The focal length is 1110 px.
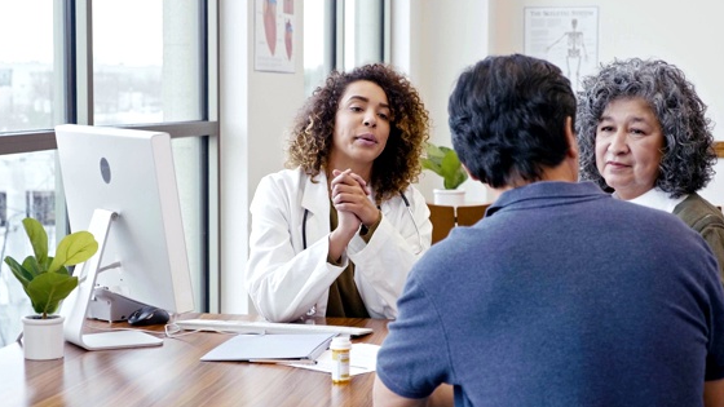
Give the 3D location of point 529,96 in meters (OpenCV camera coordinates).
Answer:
(0.25, -0.16, 1.63)

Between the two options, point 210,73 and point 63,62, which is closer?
point 63,62

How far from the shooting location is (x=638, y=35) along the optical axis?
8.11 m

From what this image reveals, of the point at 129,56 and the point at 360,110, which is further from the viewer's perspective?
the point at 129,56

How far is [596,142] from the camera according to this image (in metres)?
2.60

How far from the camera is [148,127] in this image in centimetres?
384

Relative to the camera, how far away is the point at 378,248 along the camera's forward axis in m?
2.86

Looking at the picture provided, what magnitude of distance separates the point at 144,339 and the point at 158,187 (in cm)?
42

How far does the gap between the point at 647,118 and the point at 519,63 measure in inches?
36.8

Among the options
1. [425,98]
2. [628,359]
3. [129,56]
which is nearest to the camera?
[628,359]

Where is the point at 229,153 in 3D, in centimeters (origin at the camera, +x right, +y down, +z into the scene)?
(-53, -20, 444)

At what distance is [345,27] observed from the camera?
21.9ft

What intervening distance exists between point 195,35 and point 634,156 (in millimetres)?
2294

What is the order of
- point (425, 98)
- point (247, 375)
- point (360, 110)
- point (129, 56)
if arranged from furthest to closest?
point (425, 98) → point (129, 56) → point (360, 110) → point (247, 375)

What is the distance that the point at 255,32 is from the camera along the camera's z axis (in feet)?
14.5

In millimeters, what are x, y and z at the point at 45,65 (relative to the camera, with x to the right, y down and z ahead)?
(-949, -415, 3309)

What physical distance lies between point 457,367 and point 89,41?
7.38ft

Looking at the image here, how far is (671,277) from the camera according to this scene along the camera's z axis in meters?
1.50

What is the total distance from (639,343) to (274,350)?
3.49ft

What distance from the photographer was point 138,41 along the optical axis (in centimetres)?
390

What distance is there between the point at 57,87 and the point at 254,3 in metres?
1.23

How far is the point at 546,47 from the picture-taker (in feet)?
27.0

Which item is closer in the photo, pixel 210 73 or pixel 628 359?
pixel 628 359
